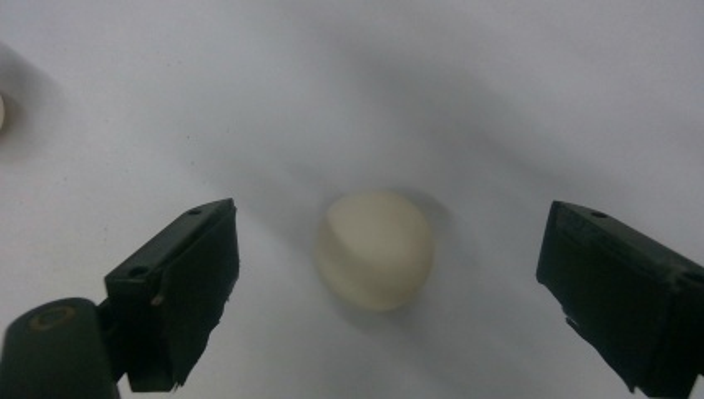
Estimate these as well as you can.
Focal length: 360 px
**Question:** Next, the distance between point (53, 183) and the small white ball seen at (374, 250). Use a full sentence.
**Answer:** Point (53, 183) and the small white ball seen at (374, 250) sit about 129 millimetres from each other.

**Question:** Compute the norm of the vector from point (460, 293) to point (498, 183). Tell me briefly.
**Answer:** Straight-line distance, point (460, 293) to point (498, 183): 47 millimetres.

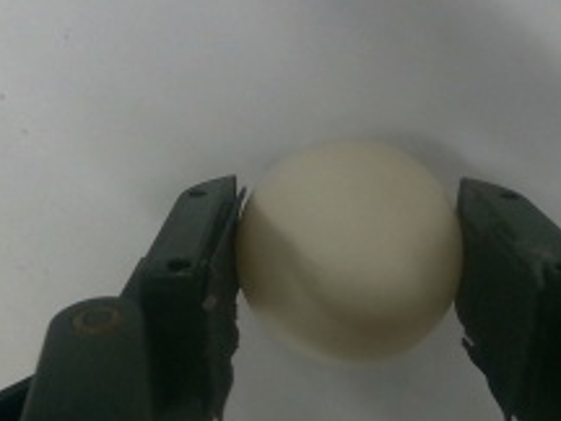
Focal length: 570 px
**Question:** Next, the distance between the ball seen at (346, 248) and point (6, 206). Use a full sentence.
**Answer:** The ball seen at (346, 248) and point (6, 206) sit about 83 millimetres from each other.

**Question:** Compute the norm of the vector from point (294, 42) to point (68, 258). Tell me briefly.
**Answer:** Straight-line distance, point (294, 42) to point (68, 258): 68 millimetres.

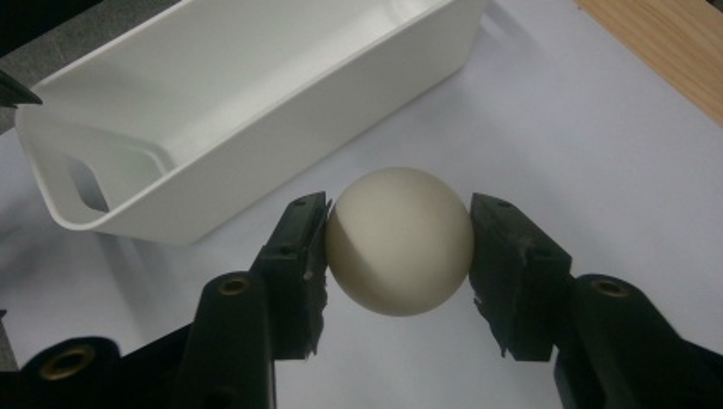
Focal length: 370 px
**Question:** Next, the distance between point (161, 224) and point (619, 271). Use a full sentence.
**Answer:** Point (161, 224) and point (619, 271) sit about 290 millimetres from each other.

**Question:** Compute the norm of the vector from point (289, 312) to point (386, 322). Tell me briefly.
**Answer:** Straight-line distance, point (289, 312) to point (386, 322): 184 millimetres.

